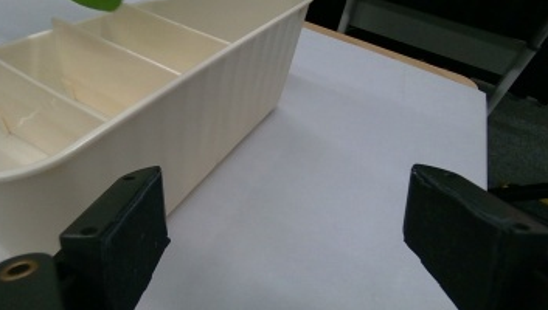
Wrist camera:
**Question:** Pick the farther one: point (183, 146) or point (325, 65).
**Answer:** point (325, 65)

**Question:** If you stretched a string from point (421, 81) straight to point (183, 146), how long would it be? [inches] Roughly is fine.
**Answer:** 12 inches

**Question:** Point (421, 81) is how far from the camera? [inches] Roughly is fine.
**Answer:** 15 inches

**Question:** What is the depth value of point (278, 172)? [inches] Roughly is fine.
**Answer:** 9 inches

